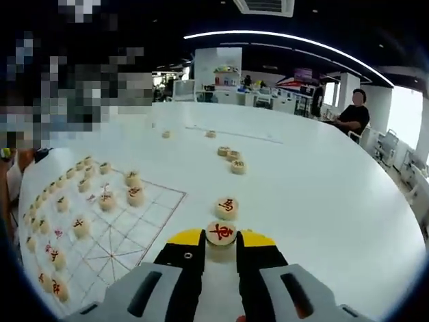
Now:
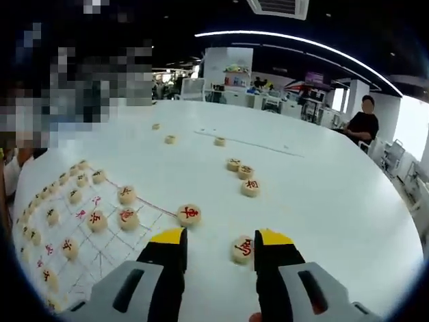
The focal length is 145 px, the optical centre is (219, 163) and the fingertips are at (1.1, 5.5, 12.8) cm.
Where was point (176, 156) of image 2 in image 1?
[173, 147]
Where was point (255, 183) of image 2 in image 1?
[242, 163]
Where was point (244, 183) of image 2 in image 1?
[232, 164]
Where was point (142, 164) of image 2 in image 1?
[144, 155]
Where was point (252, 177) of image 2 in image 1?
[239, 158]
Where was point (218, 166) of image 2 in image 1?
[209, 153]
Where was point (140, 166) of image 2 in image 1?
[142, 157]
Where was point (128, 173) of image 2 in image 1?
[132, 162]
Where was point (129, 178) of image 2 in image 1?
[133, 166]
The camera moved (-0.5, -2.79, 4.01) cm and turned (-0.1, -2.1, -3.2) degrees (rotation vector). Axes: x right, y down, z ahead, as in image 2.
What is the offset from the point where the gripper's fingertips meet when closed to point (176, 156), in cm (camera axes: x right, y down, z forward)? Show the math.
In image 1: (173, 147)
Lens distortion: too large to triangulate
Estimated depth ≈ 27.6 cm
Right of the camera ≈ -8.4 cm
Down from the camera ≈ -1.4 cm
From the fingertips = (right, down, depth) − fingertips = (-8.4, -1.4, 27.6) − (1.1, 5.5, 12.8) = (-9.5, -6.9, 14.8) cm
Would the fingertips close on that exact spot? no
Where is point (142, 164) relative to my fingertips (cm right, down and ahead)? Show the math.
In image 1: (144, 155)
Lens distortion: too large to triangulate
Estimated depth ≈ 24.2 cm
Right of the camera ≈ -14.3 cm
Down from the camera ≈ 0.2 cm
From the fingertips = (right, down, depth) − fingertips = (-14.3, 0.2, 24.2) − (1.1, 5.5, 12.8) = (-15.4, -5.3, 11.4) cm
Would the fingertips close on that exact spot? no
